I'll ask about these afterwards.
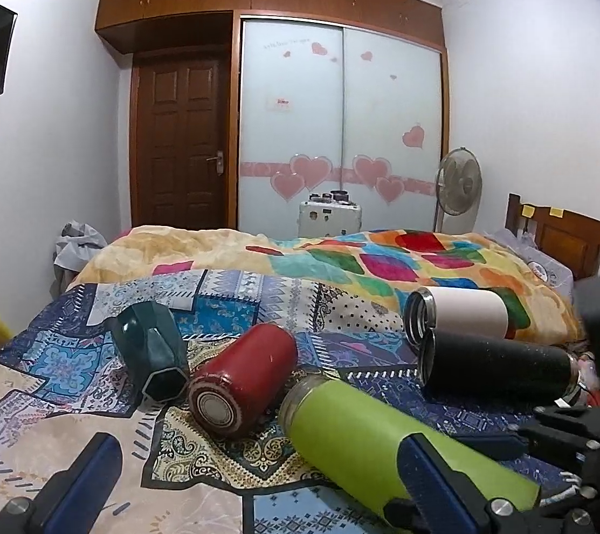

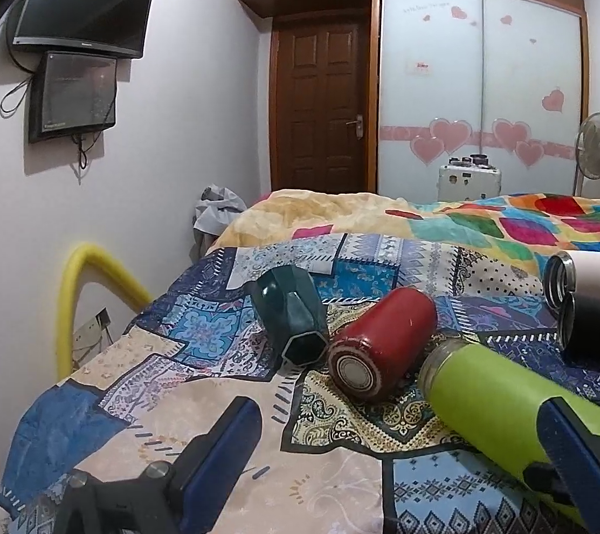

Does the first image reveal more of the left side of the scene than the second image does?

no

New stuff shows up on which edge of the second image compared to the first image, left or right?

left

